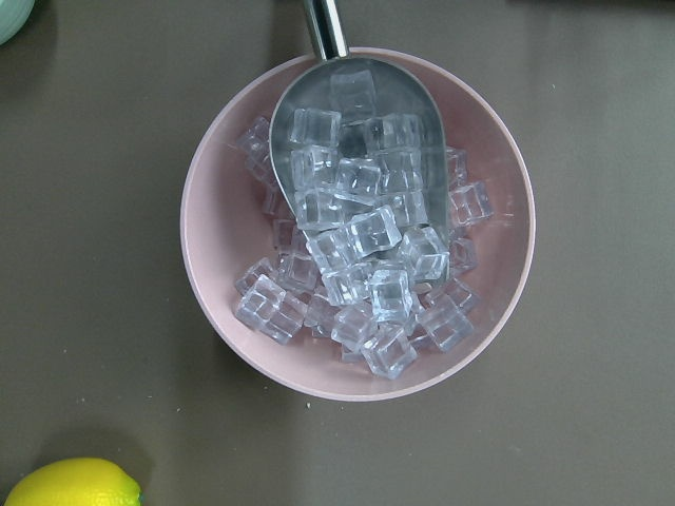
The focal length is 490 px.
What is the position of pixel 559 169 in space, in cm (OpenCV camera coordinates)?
(16.7, -6.2, 37.0)

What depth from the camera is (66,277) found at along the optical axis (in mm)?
373

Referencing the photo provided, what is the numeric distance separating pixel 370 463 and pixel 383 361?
4.67 inches

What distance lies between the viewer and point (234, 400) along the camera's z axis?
368 mm

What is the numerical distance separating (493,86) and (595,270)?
15.9 cm

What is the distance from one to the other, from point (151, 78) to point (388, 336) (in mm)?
269

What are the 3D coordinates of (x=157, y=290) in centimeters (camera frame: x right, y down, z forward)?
(-13.8, 3.0, 37.2)

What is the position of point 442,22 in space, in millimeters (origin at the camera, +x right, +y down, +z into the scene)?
(80, -176, 375)

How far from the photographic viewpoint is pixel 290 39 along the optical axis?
1.236 feet

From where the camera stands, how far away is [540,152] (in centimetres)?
37.1

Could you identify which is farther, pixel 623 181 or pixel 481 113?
pixel 623 181

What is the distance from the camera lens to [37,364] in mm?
371

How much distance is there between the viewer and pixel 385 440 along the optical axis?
0.366 meters

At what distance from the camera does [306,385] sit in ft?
0.908

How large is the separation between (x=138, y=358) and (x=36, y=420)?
91 mm

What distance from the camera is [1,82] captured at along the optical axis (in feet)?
1.242

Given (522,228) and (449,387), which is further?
(449,387)

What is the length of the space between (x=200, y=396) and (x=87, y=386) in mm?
87

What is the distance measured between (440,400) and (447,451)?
1.52 inches

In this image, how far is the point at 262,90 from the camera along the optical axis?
0.926ft

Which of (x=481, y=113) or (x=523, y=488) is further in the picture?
(x=523, y=488)
